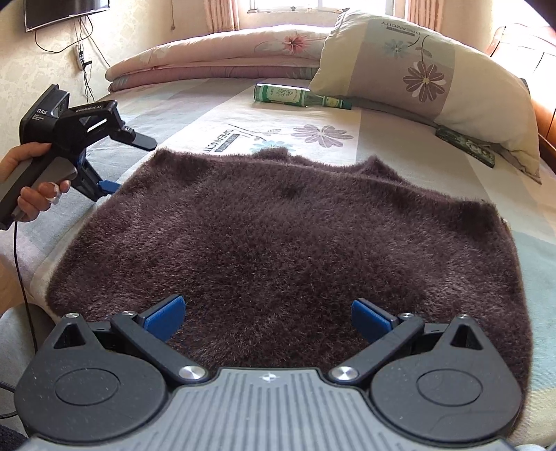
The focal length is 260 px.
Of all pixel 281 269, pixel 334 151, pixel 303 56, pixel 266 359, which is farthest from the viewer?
pixel 303 56

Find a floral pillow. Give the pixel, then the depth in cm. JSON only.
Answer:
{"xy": [434, 80], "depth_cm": 48.1}

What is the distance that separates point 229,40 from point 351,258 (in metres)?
1.06

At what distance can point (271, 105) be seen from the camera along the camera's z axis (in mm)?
617

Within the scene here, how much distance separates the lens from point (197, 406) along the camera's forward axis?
0.163 feet

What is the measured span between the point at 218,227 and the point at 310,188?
3.97 inches

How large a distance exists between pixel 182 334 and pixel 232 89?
0.83 metres

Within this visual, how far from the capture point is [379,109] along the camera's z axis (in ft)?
2.02

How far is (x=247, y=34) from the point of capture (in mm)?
787

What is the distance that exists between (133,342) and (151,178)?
29.0cm

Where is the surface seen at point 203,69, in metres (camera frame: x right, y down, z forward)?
(-0.287, -0.741, 0.935)

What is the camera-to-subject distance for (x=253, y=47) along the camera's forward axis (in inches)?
31.59

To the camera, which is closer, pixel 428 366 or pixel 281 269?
pixel 428 366

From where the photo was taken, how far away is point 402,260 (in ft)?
0.67

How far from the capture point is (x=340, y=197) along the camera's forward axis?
0.25 metres

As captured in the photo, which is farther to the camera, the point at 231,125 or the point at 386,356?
the point at 231,125

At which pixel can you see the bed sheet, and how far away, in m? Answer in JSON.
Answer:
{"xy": [195, 115], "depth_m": 0.595}

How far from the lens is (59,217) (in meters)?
0.34

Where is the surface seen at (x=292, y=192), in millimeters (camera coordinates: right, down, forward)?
(24, -47, 262)

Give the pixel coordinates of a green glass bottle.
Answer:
(299, 95)

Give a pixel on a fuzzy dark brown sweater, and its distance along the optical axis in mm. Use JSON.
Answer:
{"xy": [285, 236], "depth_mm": 221}
